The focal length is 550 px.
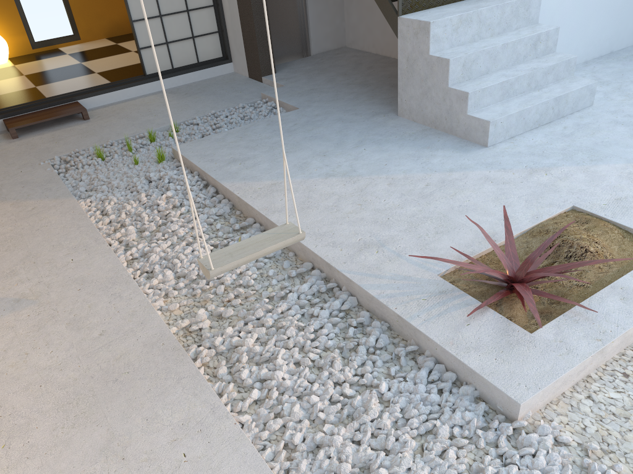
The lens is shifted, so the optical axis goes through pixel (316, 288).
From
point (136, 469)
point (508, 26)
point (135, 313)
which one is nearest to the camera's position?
point (136, 469)

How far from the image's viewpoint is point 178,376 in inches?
89.8

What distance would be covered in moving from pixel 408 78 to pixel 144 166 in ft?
6.98

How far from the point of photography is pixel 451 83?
3825 mm

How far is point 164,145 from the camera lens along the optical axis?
4557mm

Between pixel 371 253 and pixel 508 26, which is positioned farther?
pixel 508 26

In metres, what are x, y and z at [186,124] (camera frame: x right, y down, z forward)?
(-1.19, -1.50, 5.00)

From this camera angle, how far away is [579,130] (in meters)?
3.83

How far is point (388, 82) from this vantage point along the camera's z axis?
515cm

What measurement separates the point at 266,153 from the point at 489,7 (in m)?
1.93

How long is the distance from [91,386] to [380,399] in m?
1.20

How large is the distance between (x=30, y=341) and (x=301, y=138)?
2470 millimetres

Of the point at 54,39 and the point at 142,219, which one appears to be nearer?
the point at 142,219

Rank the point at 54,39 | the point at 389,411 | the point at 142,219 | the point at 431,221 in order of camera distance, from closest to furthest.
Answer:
the point at 389,411 → the point at 431,221 → the point at 142,219 → the point at 54,39

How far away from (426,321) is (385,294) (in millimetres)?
261

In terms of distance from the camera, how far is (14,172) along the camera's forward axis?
14.1ft

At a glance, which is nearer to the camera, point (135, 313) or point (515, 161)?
point (135, 313)

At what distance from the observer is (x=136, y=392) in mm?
2229

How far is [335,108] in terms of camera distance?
467 cm

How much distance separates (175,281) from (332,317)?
0.91 meters

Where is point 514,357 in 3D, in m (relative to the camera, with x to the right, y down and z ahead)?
(0.77, 0.27, 2.12)

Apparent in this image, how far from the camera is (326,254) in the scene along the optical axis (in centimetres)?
283

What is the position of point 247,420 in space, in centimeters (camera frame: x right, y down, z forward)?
(-27, 51, 210)
